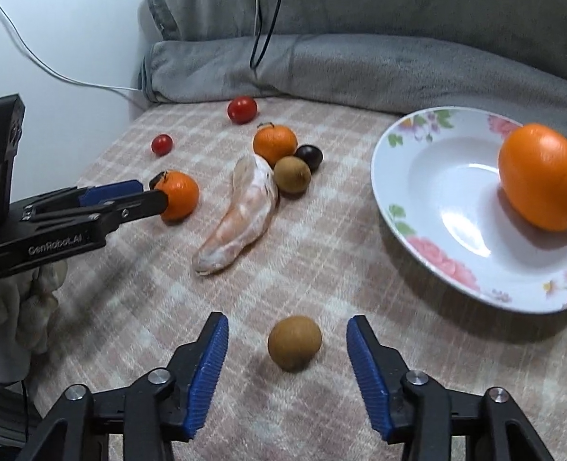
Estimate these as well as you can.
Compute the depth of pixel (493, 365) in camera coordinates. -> 0.115 meters.
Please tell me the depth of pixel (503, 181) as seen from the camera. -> 0.155 meters.
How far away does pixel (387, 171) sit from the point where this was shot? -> 0.178 meters.
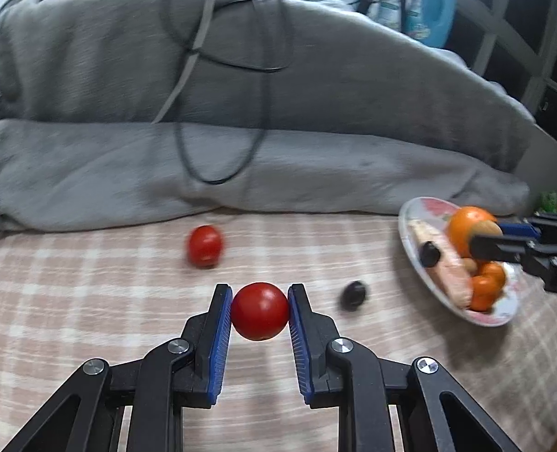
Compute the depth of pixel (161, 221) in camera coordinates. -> 0.243 meters.
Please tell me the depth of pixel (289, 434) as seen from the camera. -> 0.142 meters.
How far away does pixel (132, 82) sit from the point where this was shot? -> 0.207 meters.
